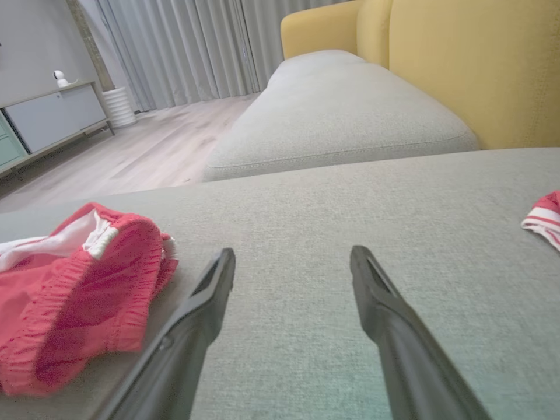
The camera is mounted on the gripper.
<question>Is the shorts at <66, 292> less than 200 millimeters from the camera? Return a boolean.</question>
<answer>true</answer>
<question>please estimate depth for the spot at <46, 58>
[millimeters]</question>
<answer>2583 millimeters</answer>
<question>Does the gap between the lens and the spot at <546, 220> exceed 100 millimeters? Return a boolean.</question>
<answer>true</answer>
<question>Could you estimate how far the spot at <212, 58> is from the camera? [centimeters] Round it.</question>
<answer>341 centimeters</answer>
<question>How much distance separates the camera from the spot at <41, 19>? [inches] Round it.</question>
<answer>101 inches</answer>
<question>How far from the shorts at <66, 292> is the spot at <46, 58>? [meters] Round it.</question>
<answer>3.39 meters</answer>
